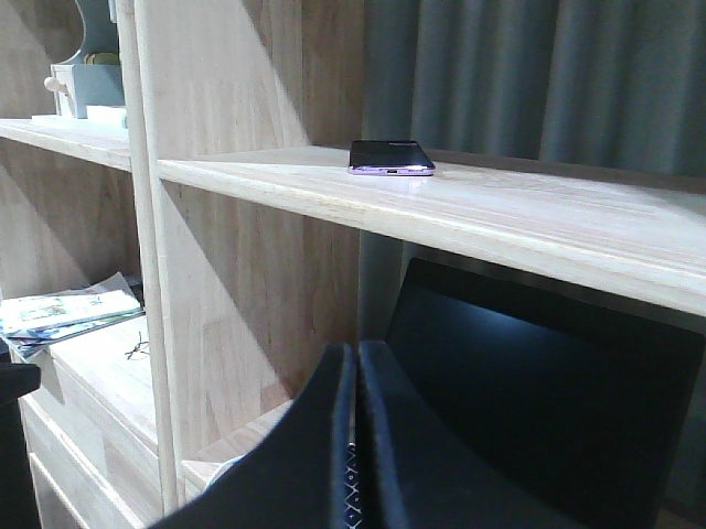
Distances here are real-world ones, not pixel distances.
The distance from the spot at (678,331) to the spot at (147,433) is 57.5 cm.
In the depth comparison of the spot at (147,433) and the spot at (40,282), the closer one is the spot at (147,433).
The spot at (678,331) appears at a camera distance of 48.4 cm.
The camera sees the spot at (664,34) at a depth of 52.6 cm.
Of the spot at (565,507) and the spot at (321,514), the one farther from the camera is the spot at (565,507).
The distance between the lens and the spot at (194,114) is 52.6 cm.
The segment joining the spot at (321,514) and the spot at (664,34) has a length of 60.3 cm.
